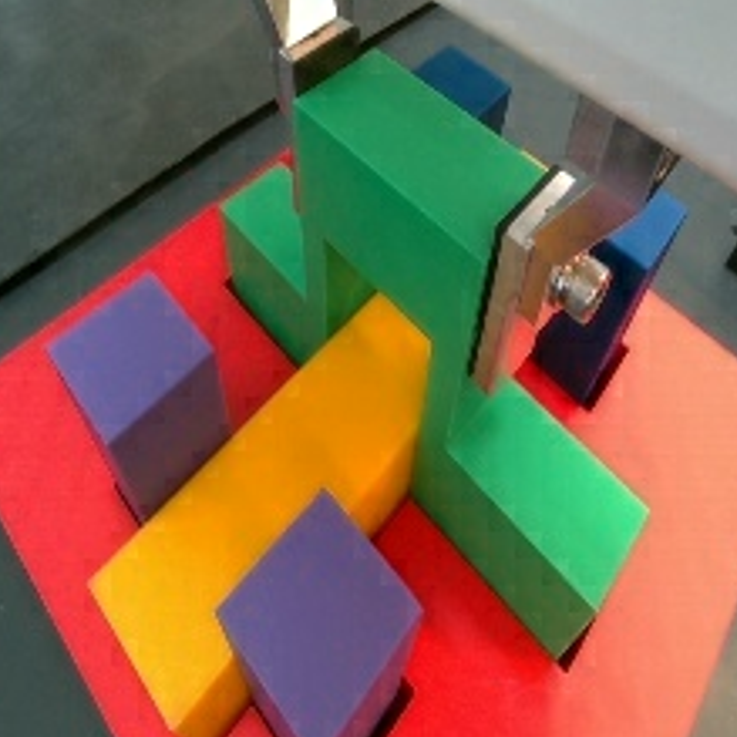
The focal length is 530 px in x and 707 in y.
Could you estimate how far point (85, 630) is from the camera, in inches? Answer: approximately 6.0 in
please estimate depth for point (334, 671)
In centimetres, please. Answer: approximately 9.9 cm
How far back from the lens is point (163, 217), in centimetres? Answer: approximately 31.3 cm
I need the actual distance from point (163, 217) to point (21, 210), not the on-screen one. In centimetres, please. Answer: approximately 7.1 cm
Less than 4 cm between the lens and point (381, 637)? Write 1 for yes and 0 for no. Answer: 0
